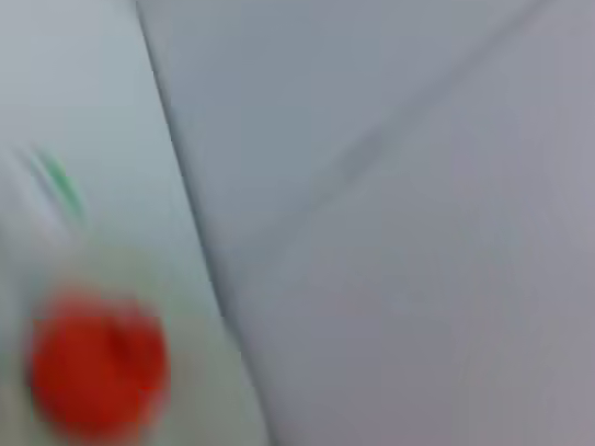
**Question:** From where this photo was taken, how far away is the orange seen at [98, 373] (millimeters)? A rough figure will do. Format: JSON
**Answer:** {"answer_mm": 407}

**Question:** depth from camera for the surface at [355, 185]
Answer in millimeters. A rough figure will do. Format: JSON
**Answer:** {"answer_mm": 542}

**Question:** Depth order question: does the surface at [176, 92] come after the surface at [505, 319] going away from the camera? Format: JSON
**Answer:** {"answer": true}

**Question:** What's the depth to the surface at [4, 43] (millimeters)? A rough figure will do. Format: JSON
**Answer:** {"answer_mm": 555}

**Question:** At what distance from the camera does the surface at [471, 225] appear (millimeters)? A rough figure will do. Format: JSON
**Answer:** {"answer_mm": 471}

**Question:** How far away from the viewer does the surface at [191, 55] sit (millimeters)? A rough figure will do. Format: JSON
**Answer:** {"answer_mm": 714}

**Question:** What depth does the camera see the surface at [52, 145] at (millimeters)? A rough figure will do. Format: JSON
**Answer:** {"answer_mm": 543}

